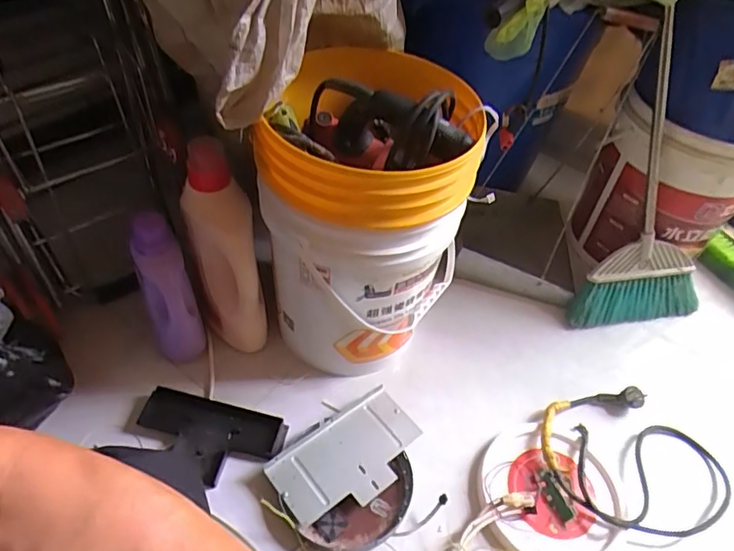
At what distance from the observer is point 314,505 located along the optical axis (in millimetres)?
780

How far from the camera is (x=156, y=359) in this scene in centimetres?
95.9

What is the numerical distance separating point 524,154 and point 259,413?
2.564 feet

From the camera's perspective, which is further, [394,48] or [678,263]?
[678,263]

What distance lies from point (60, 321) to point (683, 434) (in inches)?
43.03

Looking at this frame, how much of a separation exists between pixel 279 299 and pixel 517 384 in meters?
0.447

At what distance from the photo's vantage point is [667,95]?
87.5 cm

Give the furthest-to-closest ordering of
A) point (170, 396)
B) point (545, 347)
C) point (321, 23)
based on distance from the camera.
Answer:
point (545, 347) → point (170, 396) → point (321, 23)

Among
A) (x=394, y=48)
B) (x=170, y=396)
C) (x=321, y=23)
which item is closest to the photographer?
(x=321, y=23)

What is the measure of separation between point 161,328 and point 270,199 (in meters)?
0.331

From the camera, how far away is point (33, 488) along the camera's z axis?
29.4cm

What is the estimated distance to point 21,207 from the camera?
79.6 cm

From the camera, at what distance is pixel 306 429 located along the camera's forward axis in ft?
2.867

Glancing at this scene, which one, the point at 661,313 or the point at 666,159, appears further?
the point at 661,313

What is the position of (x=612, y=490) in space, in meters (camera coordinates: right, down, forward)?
(0.381, 0.332, 0.835)

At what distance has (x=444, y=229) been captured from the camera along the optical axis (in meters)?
0.716

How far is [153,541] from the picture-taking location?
0.301 meters

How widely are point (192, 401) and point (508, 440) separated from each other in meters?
0.519

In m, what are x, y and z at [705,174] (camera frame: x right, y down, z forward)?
(0.588, -0.176, 0.936)

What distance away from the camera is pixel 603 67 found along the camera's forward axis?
114.9 cm

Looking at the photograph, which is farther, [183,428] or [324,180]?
[183,428]

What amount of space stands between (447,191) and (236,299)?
1.286 ft

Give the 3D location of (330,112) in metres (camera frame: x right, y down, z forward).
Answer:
(-0.054, -0.236, 0.782)
